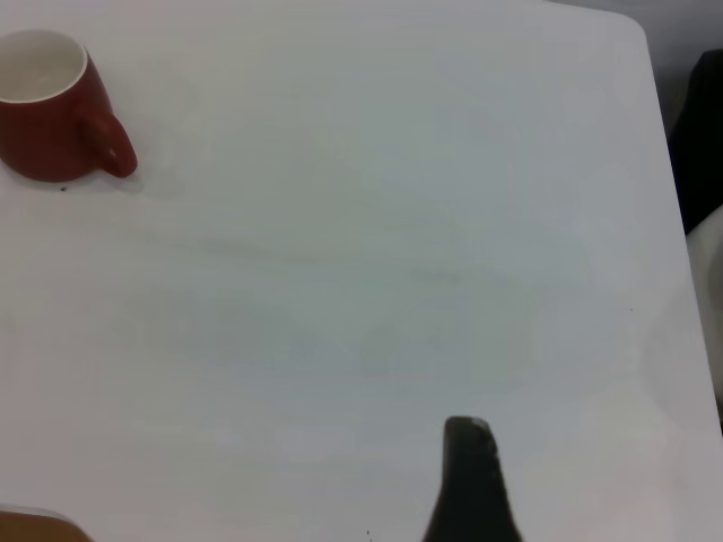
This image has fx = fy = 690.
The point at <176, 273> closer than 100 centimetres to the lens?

Yes.

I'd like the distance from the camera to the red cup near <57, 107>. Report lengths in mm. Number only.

497

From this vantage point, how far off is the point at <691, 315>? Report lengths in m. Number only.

0.547

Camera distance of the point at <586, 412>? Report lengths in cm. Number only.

49.7

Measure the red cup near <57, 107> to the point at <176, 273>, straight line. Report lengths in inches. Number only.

5.7

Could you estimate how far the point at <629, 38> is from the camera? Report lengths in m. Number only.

0.719

